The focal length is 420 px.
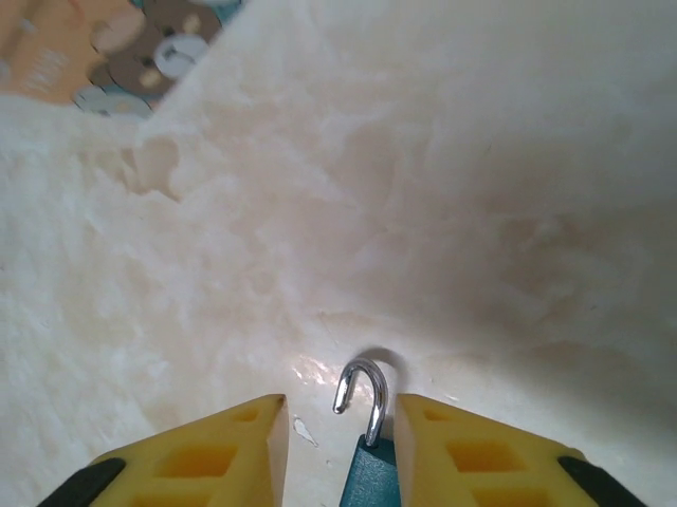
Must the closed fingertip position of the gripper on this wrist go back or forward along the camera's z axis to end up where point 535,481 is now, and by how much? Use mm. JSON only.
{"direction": "back", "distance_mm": 35}

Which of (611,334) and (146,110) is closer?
(611,334)

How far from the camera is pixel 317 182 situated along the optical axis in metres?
0.14

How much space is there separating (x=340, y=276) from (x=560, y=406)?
7.3 cm

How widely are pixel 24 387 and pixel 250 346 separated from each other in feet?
0.62

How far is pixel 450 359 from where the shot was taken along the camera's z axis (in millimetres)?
123

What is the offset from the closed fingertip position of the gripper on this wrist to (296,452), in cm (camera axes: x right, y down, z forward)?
(-1.6, 3.7, 6.0)

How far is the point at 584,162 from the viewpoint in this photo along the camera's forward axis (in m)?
0.10

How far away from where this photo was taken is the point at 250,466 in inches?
2.44

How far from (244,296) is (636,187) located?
128mm

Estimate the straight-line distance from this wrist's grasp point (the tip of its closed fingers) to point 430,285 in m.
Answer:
0.05

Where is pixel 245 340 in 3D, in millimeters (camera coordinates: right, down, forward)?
(-36, 32, 162)

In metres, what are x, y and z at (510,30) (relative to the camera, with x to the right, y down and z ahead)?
(0.045, -0.060, 0.109)

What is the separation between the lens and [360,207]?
13.4 cm

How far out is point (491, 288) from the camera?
116 millimetres

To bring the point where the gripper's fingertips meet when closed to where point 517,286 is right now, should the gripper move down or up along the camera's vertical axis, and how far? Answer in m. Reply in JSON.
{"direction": "up", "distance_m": 0.028}

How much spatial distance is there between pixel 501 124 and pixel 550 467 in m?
0.09

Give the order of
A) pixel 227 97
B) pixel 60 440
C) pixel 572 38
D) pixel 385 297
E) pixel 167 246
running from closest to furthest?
pixel 572 38
pixel 385 297
pixel 227 97
pixel 167 246
pixel 60 440

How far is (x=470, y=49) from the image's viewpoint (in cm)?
11.4

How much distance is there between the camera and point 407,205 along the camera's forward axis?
12.6 cm

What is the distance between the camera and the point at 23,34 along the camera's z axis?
12.0cm

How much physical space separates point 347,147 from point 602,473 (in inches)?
4.20

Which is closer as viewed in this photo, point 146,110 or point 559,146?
point 559,146

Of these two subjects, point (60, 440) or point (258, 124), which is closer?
point (258, 124)

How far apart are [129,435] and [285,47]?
19.3cm

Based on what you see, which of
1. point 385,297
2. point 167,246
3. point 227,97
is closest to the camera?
point 385,297

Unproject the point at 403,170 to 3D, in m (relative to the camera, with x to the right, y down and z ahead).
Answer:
(0.020, -0.026, 0.126)
